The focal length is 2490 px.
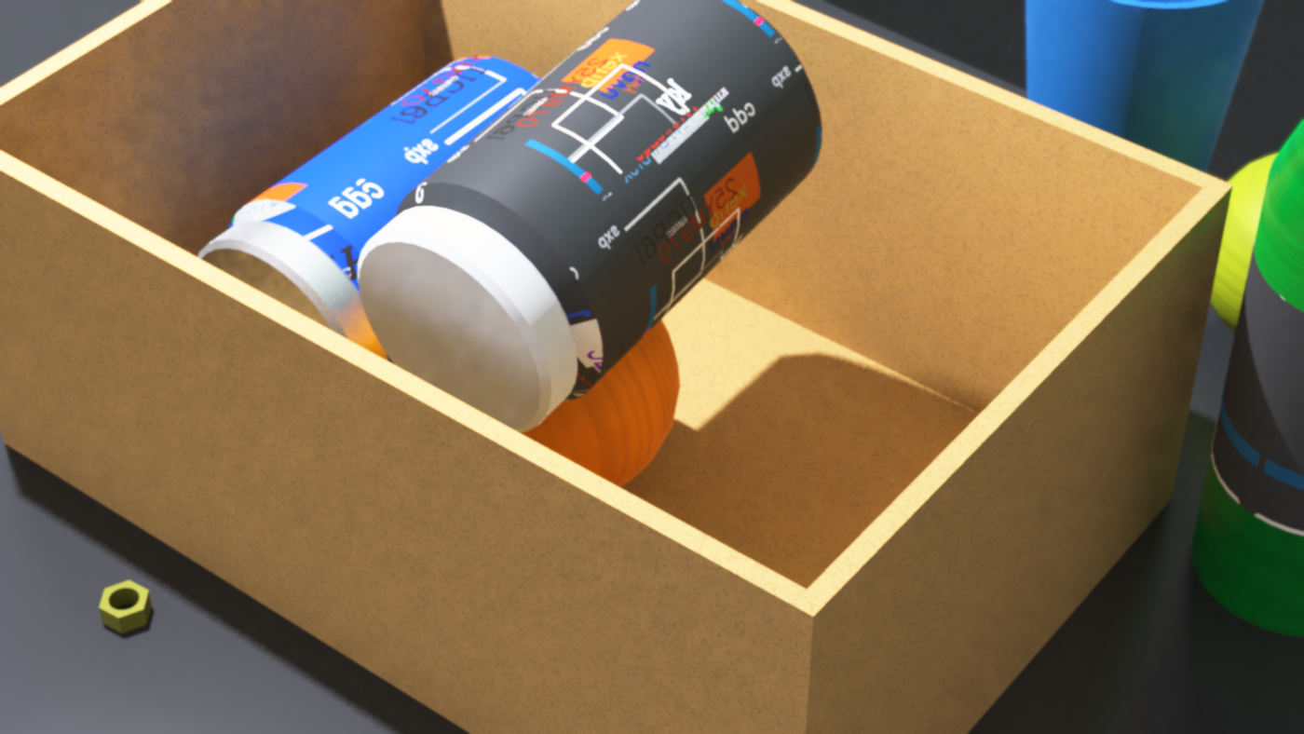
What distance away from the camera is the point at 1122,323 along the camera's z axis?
25.60 inches

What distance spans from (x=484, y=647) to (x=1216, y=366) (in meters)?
0.279

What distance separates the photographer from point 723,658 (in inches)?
23.25

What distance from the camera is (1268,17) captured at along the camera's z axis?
2.557 metres

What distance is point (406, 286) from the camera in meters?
0.647

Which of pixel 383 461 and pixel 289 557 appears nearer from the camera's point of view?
pixel 383 461

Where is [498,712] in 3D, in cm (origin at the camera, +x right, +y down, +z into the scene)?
(-4.1, 9.3, 67.2)

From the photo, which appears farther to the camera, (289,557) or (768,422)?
(768,422)

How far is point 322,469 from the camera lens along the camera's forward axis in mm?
661

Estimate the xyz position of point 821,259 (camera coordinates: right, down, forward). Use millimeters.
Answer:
(54, -34, 789)

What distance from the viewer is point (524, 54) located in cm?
82.6

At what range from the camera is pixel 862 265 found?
0.778m

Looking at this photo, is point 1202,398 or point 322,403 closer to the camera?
point 322,403

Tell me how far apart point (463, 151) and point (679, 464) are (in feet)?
0.486

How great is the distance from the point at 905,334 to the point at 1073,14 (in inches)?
4.45

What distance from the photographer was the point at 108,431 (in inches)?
28.61

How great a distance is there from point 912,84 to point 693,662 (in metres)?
0.208
